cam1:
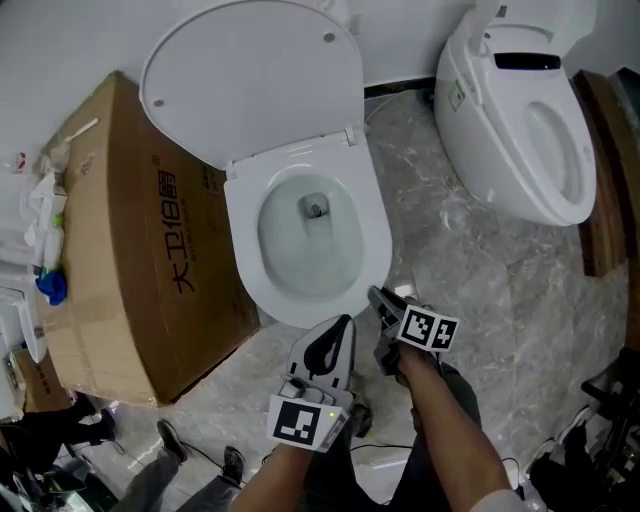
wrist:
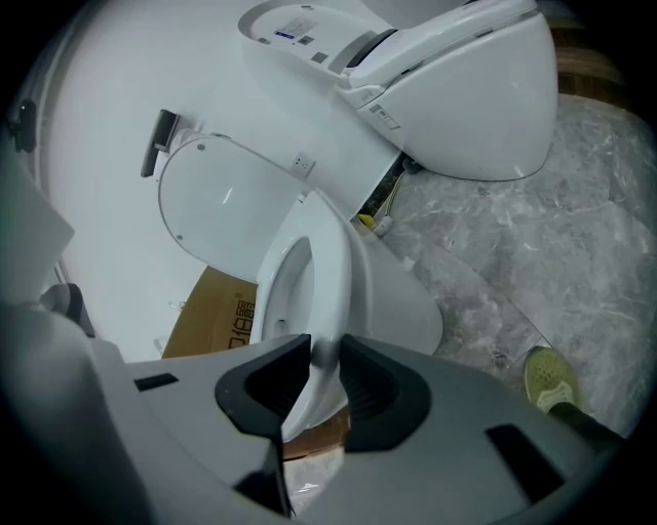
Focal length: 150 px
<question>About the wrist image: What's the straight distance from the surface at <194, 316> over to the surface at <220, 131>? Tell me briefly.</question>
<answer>About 702 millimetres.</answer>
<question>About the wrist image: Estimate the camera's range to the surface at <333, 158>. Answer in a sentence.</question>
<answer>The camera is 606 millimetres from the surface at <333, 158>.</answer>
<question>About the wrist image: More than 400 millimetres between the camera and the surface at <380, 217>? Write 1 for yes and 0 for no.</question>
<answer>1</answer>
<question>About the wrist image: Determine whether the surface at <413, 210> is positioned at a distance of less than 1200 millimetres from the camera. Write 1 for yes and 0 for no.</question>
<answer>1</answer>
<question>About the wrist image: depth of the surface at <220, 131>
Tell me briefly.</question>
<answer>About 437 millimetres from the camera.</answer>
